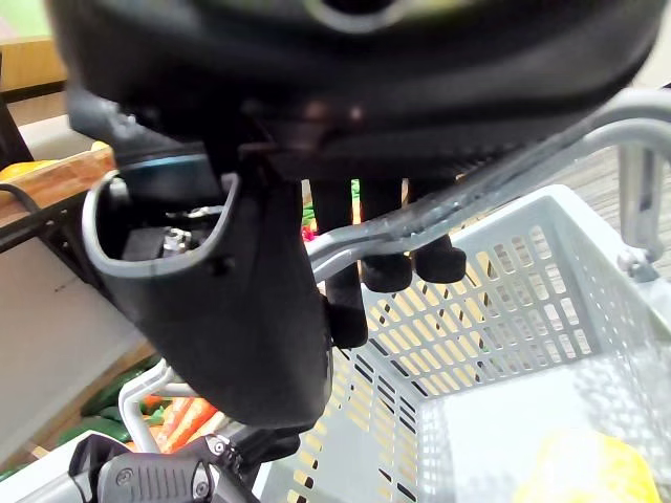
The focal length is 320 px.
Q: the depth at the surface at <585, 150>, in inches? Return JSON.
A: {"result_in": 2.7}
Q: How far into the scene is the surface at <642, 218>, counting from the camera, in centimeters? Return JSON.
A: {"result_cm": 9.0}
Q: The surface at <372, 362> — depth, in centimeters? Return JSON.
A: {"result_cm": 35.5}
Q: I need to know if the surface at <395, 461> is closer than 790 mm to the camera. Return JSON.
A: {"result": true}
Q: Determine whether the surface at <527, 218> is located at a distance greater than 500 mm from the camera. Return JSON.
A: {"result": false}
